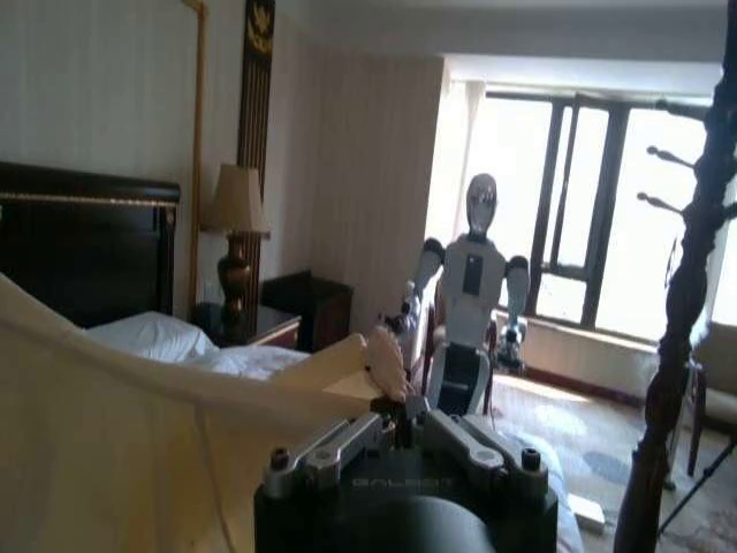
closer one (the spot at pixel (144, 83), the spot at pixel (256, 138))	The spot at pixel (144, 83).
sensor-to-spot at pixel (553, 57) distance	9.6 feet.
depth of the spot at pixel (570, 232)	13.6 feet.
